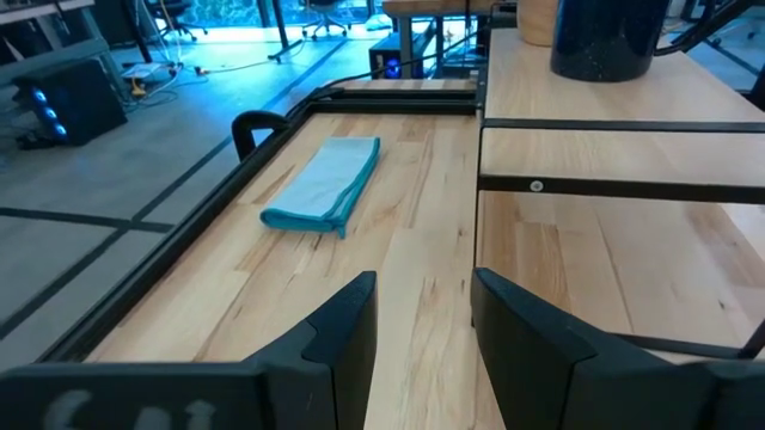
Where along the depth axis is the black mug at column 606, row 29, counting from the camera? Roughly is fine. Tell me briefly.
I'd say 327mm.

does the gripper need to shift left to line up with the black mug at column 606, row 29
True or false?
False

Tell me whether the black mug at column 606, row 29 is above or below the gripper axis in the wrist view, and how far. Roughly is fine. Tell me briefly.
Estimate: 96mm up.

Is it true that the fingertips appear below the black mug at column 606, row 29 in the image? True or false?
True.

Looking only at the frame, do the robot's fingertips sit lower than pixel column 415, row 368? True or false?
False.

